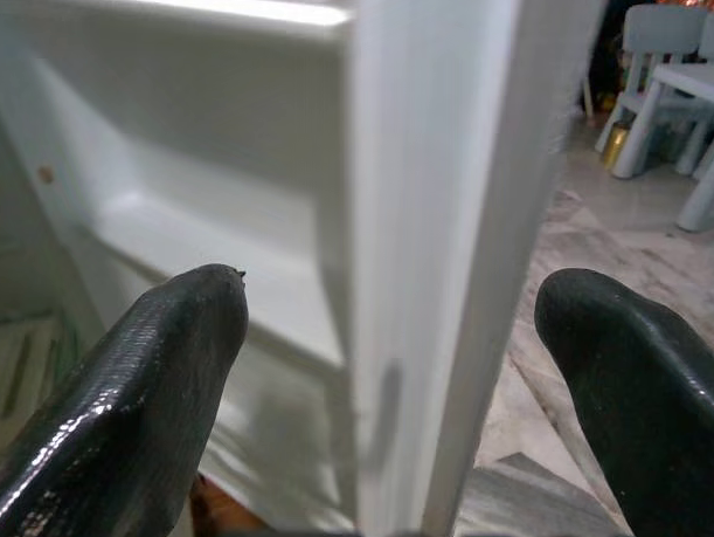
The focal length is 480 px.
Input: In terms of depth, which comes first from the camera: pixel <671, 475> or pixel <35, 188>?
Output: Pixel <671, 475>.
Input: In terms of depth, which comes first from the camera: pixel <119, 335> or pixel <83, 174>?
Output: Pixel <119, 335>.
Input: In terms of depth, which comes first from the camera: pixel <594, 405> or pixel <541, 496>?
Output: Pixel <594, 405>.
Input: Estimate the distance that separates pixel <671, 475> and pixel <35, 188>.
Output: 49.7 cm.
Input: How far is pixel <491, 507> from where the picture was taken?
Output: 91.2 cm.
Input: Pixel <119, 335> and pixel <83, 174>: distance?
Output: 44.4 cm.
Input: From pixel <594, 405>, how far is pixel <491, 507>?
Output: 95.9 cm.
